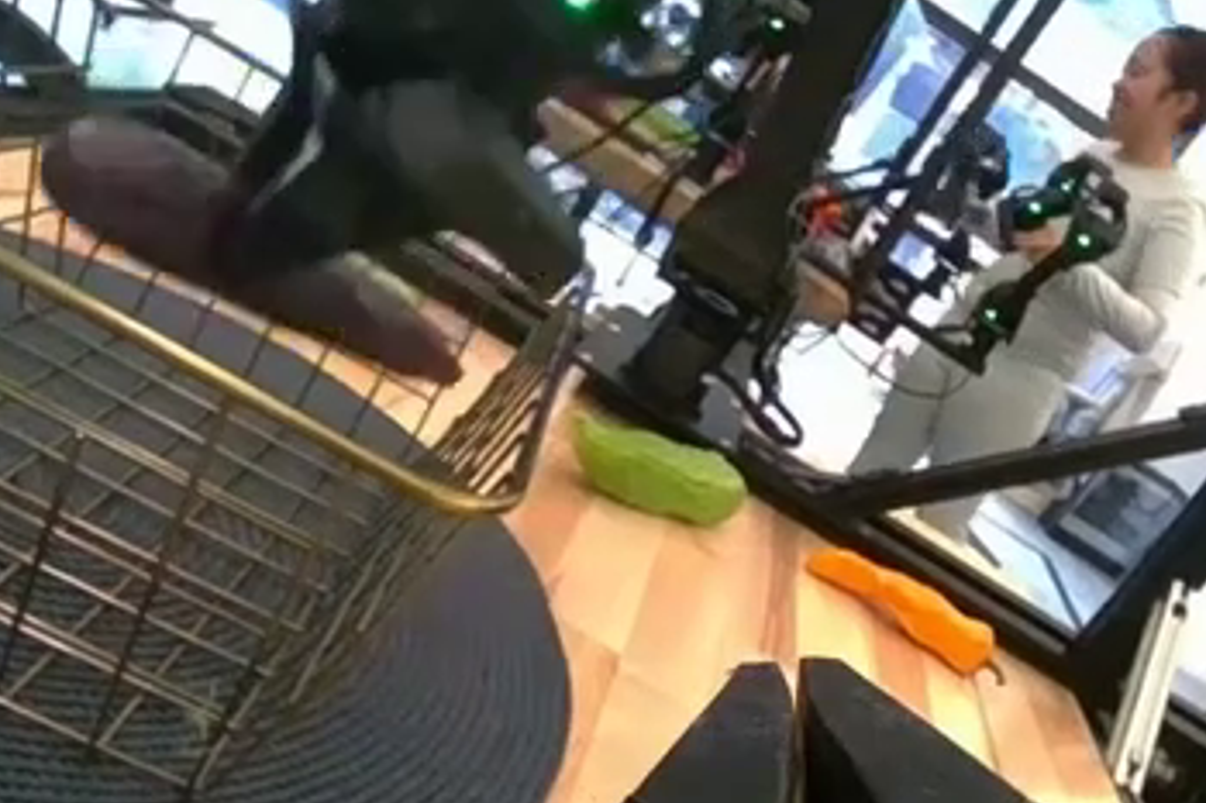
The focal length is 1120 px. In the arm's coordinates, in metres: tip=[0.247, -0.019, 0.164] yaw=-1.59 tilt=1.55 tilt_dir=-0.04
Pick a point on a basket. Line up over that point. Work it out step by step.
Basket: pixel (25, 473)
Spot straight below the gripper: below the image
Gap right in the image: about -0.159 m
Gap up in the image: about 0.249 m
Image right, in the arm's axes = (cos(yaw), sin(yaw)) = (cos(-1.59), sin(-1.59)) = (-0.019, -1.000)
Image up, in the arm's axes = (-sin(yaw), cos(yaw)) = (1.000, -0.019)
Move = gap right * image right + gap up * image up = -0.159 * (-0.019, -1.000) + 0.249 * (1.000, -0.019) = (0.252, 0.154) m
New position = tip + move = (0.247, -0.019) + (0.252, 0.154) = (0.499, 0.135) m
Distance to move = sqrt(0.252^2 + 0.154^2) = 0.295 m
Lined up before moving (within 0.02 m)? 0.295 >= 0.02, so no
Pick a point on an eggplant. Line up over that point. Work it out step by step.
Eggplant: pixel (139, 187)
Spot straight below the gripper: below the image
Gap right in the image: about -0.159 m
Gap up in the image: about 0.242 m
Image right, in the arm's axes = (cos(yaw), sin(yaw)) = (cos(-1.59), sin(-1.59)) = (-0.019, -1.000)
Image up, in the arm's axes = (-sin(yaw), cos(yaw)) = (1.000, -0.019)
Move = gap right * image right + gap up * image up = -0.159 * (-0.019, -1.000) + 0.242 * (1.000, -0.019) = (0.245, 0.154) m
New position = tip + move = (0.247, -0.019) + (0.245, 0.154) = (0.492, 0.135) m
Distance to move = sqrt(0.245^2 + 0.154^2) = 0.289 m
Lined up before moving (within 0.02 m)? 0.289 >= 0.02, so no
